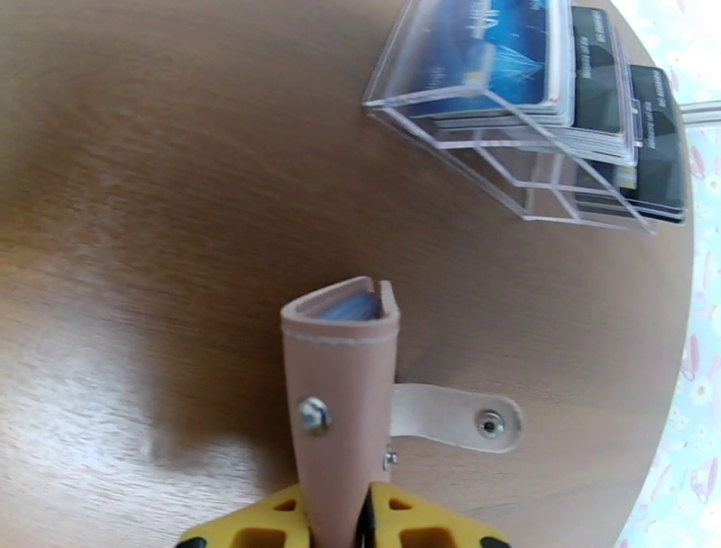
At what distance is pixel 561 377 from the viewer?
19.6cm

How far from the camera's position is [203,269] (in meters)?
0.112

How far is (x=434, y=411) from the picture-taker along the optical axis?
12.4 cm

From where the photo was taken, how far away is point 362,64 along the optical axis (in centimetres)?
12.7

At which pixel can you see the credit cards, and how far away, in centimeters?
(622, 98), 9.8 centimeters

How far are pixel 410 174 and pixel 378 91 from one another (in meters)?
0.036

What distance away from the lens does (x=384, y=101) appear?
0.129 meters

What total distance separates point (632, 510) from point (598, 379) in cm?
37.4

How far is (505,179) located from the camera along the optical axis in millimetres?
161

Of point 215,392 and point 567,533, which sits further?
point 567,533

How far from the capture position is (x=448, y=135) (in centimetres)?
14.0

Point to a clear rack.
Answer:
(504, 135)

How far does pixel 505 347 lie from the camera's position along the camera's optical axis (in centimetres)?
17.0

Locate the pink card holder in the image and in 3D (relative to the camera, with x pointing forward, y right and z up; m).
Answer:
(345, 406), at (0.061, -0.001, -0.018)

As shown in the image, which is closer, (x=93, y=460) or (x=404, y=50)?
(x=93, y=460)

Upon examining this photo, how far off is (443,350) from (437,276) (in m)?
0.031

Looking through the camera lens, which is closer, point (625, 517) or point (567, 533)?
point (567, 533)

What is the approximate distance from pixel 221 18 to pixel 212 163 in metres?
0.061

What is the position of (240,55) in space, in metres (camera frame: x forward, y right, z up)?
(0.108, -0.040, 0.086)

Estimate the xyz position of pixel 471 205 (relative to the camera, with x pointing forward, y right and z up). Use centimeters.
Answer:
(15.4, 5.0, 4.0)
